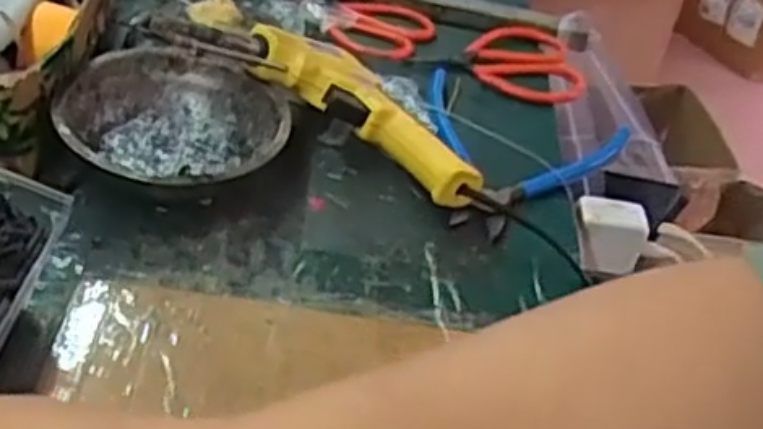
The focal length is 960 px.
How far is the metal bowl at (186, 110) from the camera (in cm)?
56.0
